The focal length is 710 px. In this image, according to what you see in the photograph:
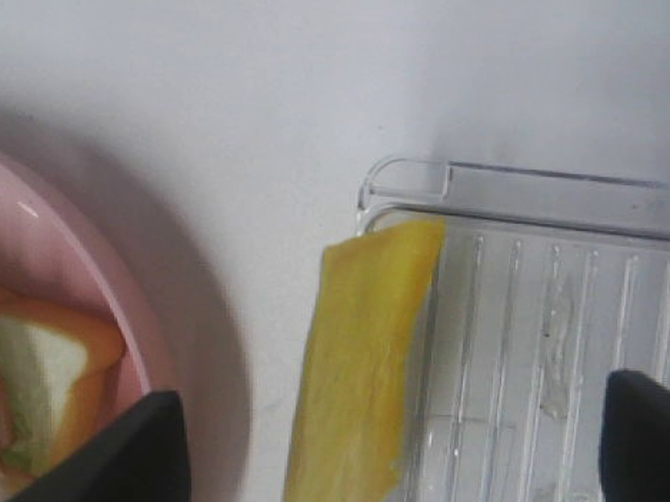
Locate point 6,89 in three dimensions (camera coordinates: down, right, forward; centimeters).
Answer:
(-5.2, -10.4, 23.7)

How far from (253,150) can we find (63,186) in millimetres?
65

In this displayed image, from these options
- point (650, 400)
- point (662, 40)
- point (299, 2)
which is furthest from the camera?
point (299, 2)

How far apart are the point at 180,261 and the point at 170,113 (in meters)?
0.046

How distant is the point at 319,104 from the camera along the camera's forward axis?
21.4 cm

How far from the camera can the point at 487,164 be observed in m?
0.204

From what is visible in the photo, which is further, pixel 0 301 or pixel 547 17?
pixel 0 301

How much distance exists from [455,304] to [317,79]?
0.078 meters

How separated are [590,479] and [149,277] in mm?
147

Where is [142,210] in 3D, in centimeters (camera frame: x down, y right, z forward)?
(-1.3, -6.0, 23.0)

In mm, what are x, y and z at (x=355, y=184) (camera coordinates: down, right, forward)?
(-20, 6, 214)

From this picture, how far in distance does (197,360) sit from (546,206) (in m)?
0.117

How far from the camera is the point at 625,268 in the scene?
0.645 ft

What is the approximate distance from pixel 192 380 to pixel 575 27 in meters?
0.156

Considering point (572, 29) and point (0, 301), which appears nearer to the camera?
point (572, 29)

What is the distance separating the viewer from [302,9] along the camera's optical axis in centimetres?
21.2

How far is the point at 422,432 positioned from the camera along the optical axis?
213mm

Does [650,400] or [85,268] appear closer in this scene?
[650,400]

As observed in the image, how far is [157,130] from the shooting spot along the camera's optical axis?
0.740 feet

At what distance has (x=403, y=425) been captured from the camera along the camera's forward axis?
0.212 metres

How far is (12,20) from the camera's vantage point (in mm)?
234

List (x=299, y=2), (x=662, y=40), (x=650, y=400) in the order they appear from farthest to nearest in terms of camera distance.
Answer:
(x=299, y=2) > (x=662, y=40) > (x=650, y=400)

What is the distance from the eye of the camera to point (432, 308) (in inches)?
8.28
